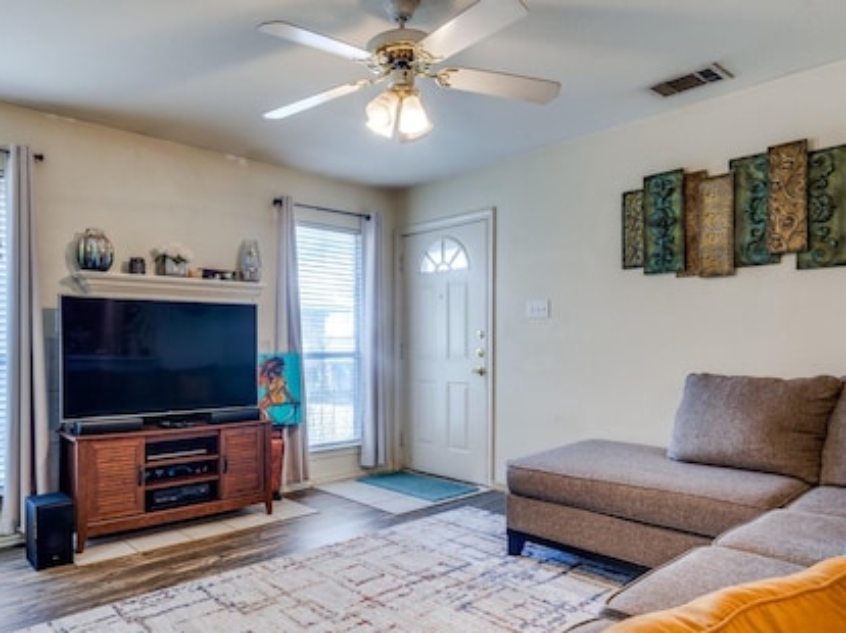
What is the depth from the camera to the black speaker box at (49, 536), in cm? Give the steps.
Edges: (50, 492), (50, 568)
Actual span across the line of sight ≈ 38.7 cm
Apparent span = 568 - 492 = 76 px
Focal length ≈ 610 px
Depth = focal length × actual span / apparent span = 610 × 38.7 / 76 = 310.6 cm
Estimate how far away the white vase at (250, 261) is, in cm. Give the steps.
Edges: (249, 239), (249, 281)
Actual span across the line of sight ≈ 30.8 cm
Apparent span = 281 - 239 = 42 px
Depth = focal length × actual span / apparent span = 610 × 30.8 / 42 = 447.3 cm
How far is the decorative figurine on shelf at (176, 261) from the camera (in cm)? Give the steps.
Edges: (152, 259), (192, 259)
Actual span across the line of sight ≈ 25.9 cm
Apparent span = 192 - 152 = 40 px
Depth = focal length × actual span / apparent span = 610 × 25.9 / 40 = 395.0 cm
